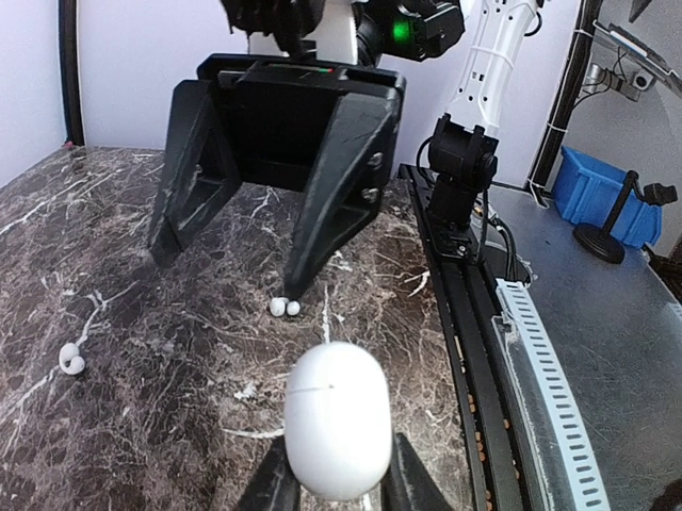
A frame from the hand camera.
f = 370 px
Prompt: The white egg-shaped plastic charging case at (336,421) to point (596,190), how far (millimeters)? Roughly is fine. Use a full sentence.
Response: The white egg-shaped plastic charging case at (336,421) and point (596,190) sit about 697 millimeters from each other.

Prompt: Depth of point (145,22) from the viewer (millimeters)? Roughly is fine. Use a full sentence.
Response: From where the picture was taken, point (145,22) is about 545 millimeters away.

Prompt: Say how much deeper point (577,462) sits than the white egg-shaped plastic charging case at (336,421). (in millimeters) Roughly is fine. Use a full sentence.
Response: From the camera, point (577,462) is more distant than the white egg-shaped plastic charging case at (336,421) by 156 millimeters.

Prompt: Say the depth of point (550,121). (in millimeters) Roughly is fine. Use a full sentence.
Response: The camera sees point (550,121) at a depth of 600 millimeters.

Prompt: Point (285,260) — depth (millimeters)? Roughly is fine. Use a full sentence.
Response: Point (285,260) is at a depth of 397 millimeters.

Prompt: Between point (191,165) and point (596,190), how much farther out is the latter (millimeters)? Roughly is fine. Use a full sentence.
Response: The extra depth of point (596,190) over point (191,165) is 402 millimeters.

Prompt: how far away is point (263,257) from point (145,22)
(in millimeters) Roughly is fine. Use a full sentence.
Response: The straight-line distance between point (145,22) and point (263,257) is 558 millimeters.

